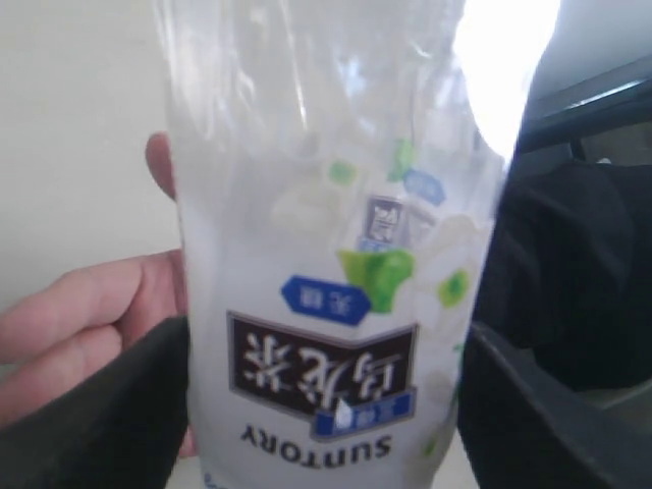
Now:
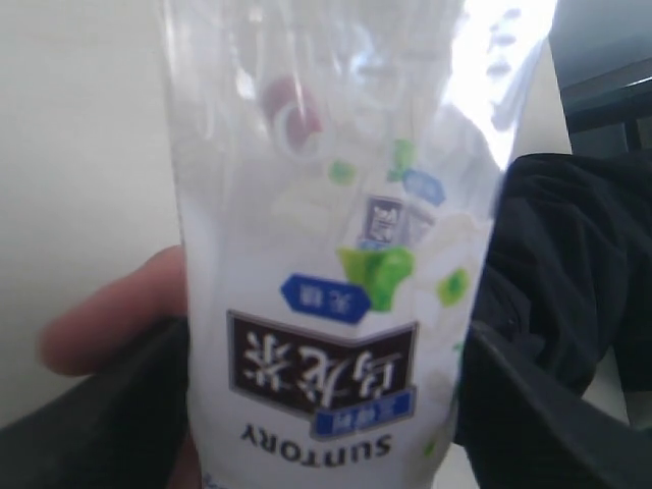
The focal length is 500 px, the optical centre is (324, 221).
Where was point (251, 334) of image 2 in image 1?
moved
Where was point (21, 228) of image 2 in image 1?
out of view
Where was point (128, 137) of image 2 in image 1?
[53, 190]
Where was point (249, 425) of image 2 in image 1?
moved
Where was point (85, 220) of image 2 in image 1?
[14, 262]
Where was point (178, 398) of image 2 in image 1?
on the gripper
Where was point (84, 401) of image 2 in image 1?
on the gripper
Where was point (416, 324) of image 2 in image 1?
moved
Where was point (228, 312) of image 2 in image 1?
moved
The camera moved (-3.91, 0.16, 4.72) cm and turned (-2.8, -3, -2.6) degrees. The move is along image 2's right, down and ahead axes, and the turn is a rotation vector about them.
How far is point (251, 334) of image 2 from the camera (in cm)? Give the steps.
Match in image 1: it moved, so can't triangulate
Depth: about 8.0 cm
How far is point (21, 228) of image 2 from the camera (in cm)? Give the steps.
Match in image 1: out of view, so can't triangulate
Depth: about 18.2 cm
